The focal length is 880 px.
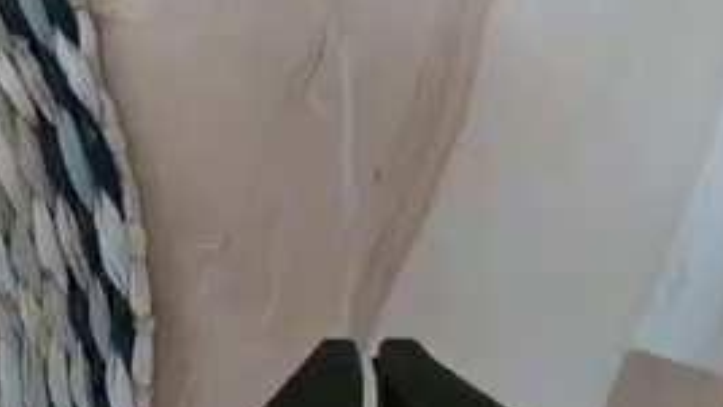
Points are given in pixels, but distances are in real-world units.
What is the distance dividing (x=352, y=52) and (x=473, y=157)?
25 mm

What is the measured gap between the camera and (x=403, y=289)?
13.7 centimetres

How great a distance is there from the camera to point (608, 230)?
138 mm

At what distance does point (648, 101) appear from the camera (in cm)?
13.6

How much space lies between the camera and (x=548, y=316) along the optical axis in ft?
0.455

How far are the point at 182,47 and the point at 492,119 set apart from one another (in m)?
0.049

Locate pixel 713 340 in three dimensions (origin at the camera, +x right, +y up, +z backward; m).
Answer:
(0.054, -0.021, -0.139)

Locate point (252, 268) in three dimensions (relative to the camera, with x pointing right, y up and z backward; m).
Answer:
(-0.018, -0.010, -0.138)

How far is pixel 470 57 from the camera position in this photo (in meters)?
0.136

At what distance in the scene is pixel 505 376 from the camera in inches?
5.49

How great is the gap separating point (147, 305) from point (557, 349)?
6.5 centimetres

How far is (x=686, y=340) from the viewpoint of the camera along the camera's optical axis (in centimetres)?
13.9

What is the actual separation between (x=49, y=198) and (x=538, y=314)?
8.0 centimetres

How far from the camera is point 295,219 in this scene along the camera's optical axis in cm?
13.8

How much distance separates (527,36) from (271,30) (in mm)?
39

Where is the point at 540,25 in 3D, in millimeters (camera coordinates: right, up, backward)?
(27, 27, -135)

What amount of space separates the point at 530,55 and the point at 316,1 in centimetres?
3.3

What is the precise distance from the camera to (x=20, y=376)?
13.8 centimetres
